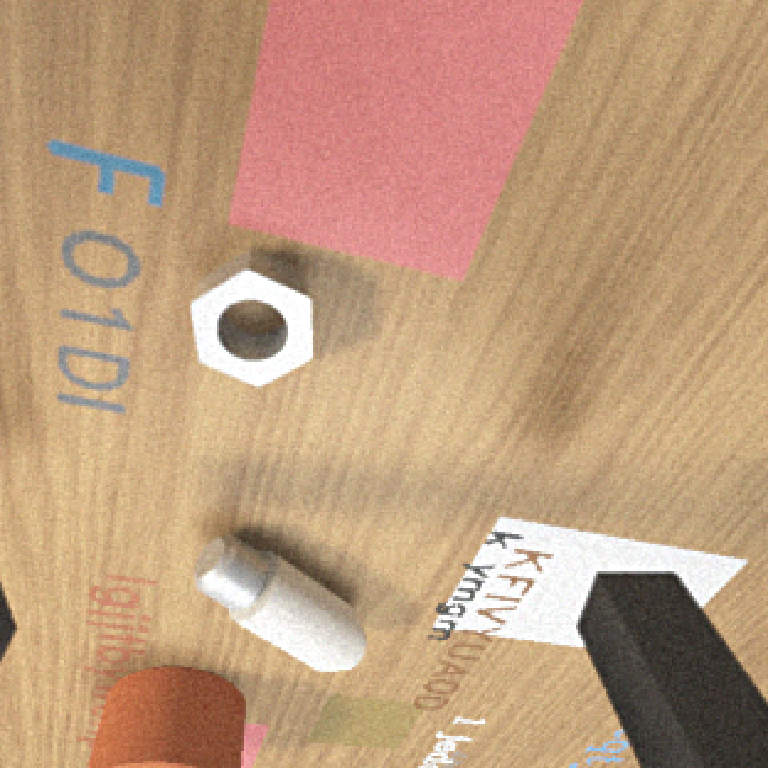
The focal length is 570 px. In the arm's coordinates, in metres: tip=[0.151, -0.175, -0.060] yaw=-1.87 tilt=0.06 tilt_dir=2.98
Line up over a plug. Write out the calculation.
Plug: at (281, 604)
Where the gripper would land: (301, 463)
Offset right in the image ≈ -0.004 m
Offset up in the image ≈ -0.030 m
Image right, in the arm's axes = (cos(yaw), sin(yaw)) = (cos(-1.87), sin(-1.87)) = (-0.295, -0.956)
Image up, in the arm's axes = (-sin(yaw), cos(yaw)) = (0.956, -0.295)
Move = offset right · image right + offset up · image up = -0.004 · (-0.295, -0.956) + (-0.030) · (0.956, -0.295) = (-0.027, 0.013) m
Target = tip + move = (0.151, -0.175) + (-0.027, 0.013) = (0.124, -0.162) m
Distance to move = √((-0.027)² + 0.013²) = 0.030 m
Lined up before the move (within 0.02 m)? 0.030 ≥ 0.02, so no
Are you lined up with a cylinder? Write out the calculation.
Cylinder: at (168, 752)
Where the gripper would land: (301, 463)
Offset right in the image ≈ -0.034 m
Offset up in the image ≈ -0.079 m
Image right, in the arm's axes = (cos(yaw), sin(yaw)) = (cos(-1.87), sin(-1.87)) = (-0.295, -0.956)
Image up, in the arm's axes = (-sin(yaw), cos(yaw)) = (0.956, -0.295)
Move = offset right · image right + offset up · image up = -0.034 · (-0.295, -0.956) + (-0.079) · (0.956, -0.295) = (-0.065, 0.056) m
Target = tip + move = (0.151, -0.175) + (-0.065, 0.056) = (0.086, -0.119) m
Distance to move = √((-0.065)² + 0.056²) = 0.086 m
Lined up (within 0.02 m)? 0.086 ≥ 0.02, so no
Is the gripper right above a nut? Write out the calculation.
Nut: at (244, 345)
Where the gripper would land: (301, 463)
Offset right in the image ≈ -0.010 m
Offset up in the image ≈ 0.033 m
Image right, in the arm's axes = (cos(yaw), sin(yaw)) = (cos(-1.87), sin(-1.87)) = (-0.295, -0.956)
Image up, in the arm's axes = (-sin(yaw), cos(yaw)) = (0.956, -0.295)
Move = offset right · image right + offset up · image up = -0.010 · (-0.295, -0.956) + 0.033 · (0.956, -0.295) = (0.034, 0.000) m
Target = tip + move = (0.151, -0.175) + (0.034, 0.000) = (0.185, -0.175) m
Distance to move = √(0.034² + 0.000²) = 0.034 m
Lined up (within 0.02 m)? 0.034 ≥ 0.02, so no
